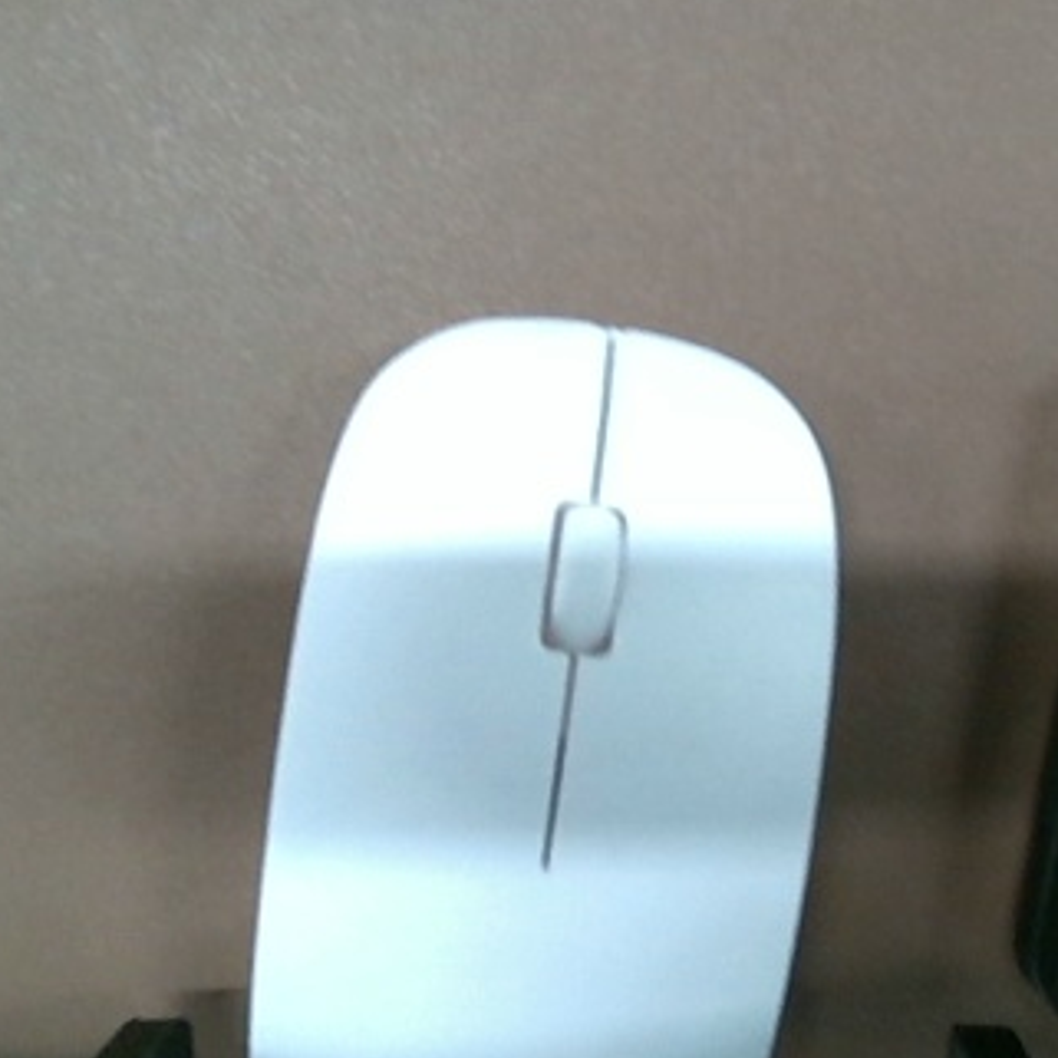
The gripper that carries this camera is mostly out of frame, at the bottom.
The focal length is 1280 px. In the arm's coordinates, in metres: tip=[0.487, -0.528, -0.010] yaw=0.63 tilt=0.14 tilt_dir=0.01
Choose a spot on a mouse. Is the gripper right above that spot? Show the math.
Mouse: pixel (558, 687)
Spot straight below the gripper: (572, 1054)
Gap right in the image ≈ -0.001 m
Gap up in the image ≈ 0.053 m
Image right, in the arm's axes = (cos(yaw), sin(yaw)) = (cos(0.63), sin(0.63)) = (0.808, 0.589)
Image up, in the arm's axes = (-sin(yaw), cos(yaw)) = (-0.589, 0.808)
Move = gap right · image right + gap up · image up = -0.001 · (0.808, 0.589) + 0.053 · (-0.589, 0.808) = (-0.032, 0.042) m
Target = tip + move = (0.487, -0.528) + (-0.032, 0.042) = (0.455, -0.486) m
Distance to move = √((-0.032)² + 0.042²) = 0.053 m
Lined up (within 0.02 m)? 0.053 ≥ 0.02, so no
